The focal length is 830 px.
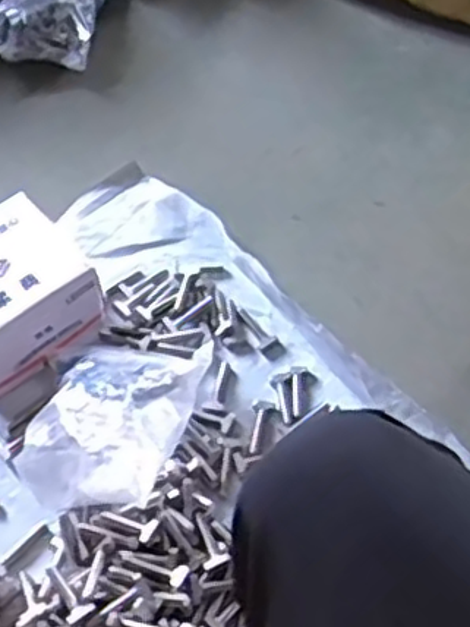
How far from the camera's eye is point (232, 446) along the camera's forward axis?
789 millimetres

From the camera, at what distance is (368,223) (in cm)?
94.7

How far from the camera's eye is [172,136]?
41.26 inches

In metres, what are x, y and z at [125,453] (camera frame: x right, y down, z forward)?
(-0.083, 0.105, 0.659)

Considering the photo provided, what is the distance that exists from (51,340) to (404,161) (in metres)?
0.464

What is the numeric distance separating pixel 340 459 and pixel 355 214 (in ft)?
1.821

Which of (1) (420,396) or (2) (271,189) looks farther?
(2) (271,189)

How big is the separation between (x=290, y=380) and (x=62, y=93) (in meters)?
0.524

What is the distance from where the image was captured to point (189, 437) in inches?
30.82

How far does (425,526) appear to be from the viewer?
0.418 metres

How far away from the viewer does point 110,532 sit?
736 millimetres

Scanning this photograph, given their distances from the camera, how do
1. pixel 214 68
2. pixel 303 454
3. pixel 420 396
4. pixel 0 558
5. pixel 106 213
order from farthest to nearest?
pixel 214 68 > pixel 106 213 > pixel 420 396 > pixel 0 558 > pixel 303 454

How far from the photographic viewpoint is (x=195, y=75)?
1089 mm

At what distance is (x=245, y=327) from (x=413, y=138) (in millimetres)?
353

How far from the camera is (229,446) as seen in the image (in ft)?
2.586

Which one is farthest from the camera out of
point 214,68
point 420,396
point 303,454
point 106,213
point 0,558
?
point 214,68

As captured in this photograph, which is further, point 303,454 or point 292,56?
point 292,56

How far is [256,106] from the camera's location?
1.056 meters

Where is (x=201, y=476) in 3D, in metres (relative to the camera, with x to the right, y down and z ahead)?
(-0.029, 0.143, 0.762)

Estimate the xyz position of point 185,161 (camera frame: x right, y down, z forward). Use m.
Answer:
(-0.062, -0.187, 1.028)

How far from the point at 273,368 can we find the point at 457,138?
39.0 cm

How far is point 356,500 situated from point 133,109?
0.763 m
